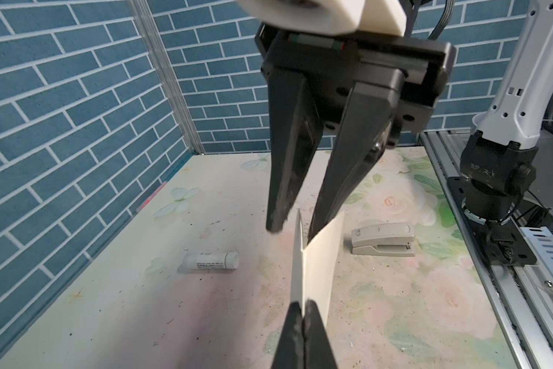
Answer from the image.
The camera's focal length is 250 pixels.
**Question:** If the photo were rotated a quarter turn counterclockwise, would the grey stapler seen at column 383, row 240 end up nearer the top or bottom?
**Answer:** top

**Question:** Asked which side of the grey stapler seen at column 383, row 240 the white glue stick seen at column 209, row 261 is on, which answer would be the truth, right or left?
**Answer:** left

